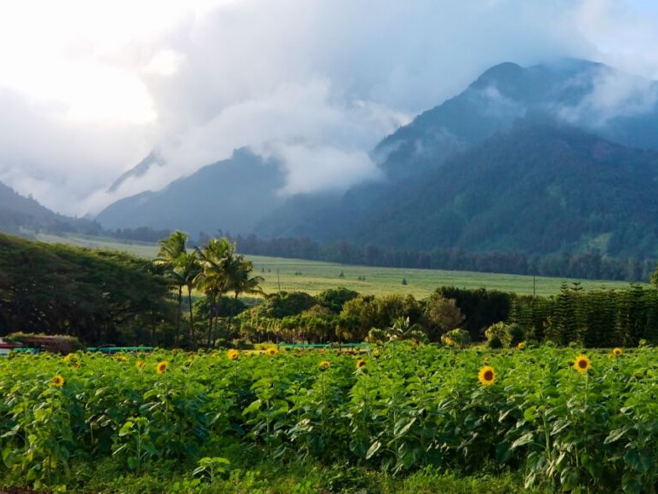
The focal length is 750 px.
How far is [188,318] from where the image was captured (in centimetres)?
7797

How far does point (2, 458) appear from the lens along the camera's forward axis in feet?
29.3

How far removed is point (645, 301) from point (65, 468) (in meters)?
45.3

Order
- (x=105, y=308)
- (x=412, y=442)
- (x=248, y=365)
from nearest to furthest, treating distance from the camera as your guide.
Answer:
(x=412, y=442) → (x=248, y=365) → (x=105, y=308)

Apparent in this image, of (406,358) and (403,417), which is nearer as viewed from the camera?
(403,417)

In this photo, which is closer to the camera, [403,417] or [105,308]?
[403,417]

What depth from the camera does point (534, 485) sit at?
25.7 ft

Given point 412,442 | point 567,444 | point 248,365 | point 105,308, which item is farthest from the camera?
point 105,308

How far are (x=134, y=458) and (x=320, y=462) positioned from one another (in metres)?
2.12

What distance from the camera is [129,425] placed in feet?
27.5

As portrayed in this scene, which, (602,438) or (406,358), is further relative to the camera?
(406,358)

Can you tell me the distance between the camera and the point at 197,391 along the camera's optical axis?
359 inches

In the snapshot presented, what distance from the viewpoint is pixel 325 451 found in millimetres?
9182

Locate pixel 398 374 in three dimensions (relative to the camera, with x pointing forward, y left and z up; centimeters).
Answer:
(964, -90, -163)

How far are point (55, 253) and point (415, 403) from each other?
2418 inches

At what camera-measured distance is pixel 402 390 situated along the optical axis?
28.6 ft

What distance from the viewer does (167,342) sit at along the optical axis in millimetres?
66112

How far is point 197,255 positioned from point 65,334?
14.7 m

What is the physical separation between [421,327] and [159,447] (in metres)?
50.6

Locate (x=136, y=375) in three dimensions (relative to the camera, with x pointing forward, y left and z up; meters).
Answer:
(9.55, 2.39, -1.60)

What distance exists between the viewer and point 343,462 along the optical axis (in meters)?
9.10

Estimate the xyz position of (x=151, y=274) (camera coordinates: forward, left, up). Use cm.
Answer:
(6702, 1552, -242)

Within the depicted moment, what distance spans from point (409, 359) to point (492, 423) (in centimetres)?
257
